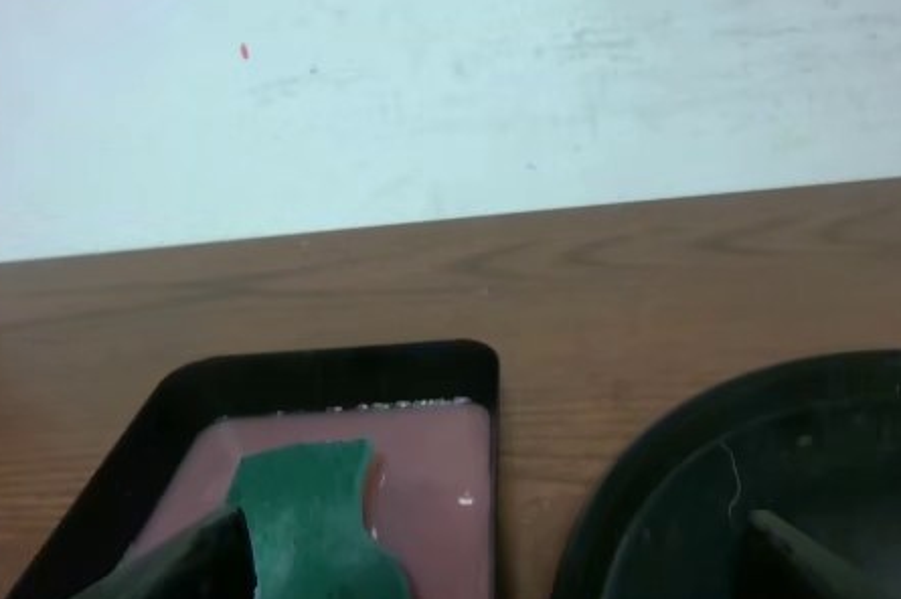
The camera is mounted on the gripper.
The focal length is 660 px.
left or right from the jaws to the green sponge: left
the green sponge approach depth from the fingertips: 4.0 inches
Image up/down needed from the gripper axis for the green sponge: down
